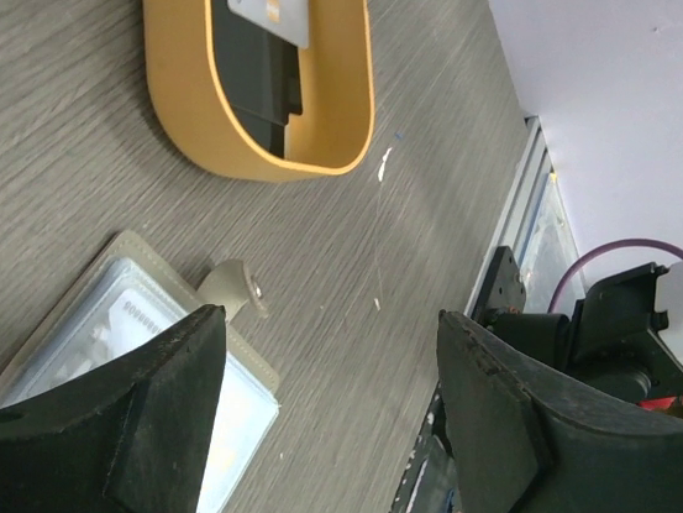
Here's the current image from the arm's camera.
* **depth to the spot at (568, 5):** 20.3 inches
* **the spot at (625, 167) distance from lens:** 24.3 inches
* **the spot at (441, 50) z distance from camera:** 16.6 inches
* **d(the spot at (383, 414), the spot at (647, 215)):** 19.4 inches
* **farther of the spot at (383, 414) and the spot at (647, 215):** The spot at (647, 215)
* **the spot at (12, 511) distance from lens:** 2.2 inches
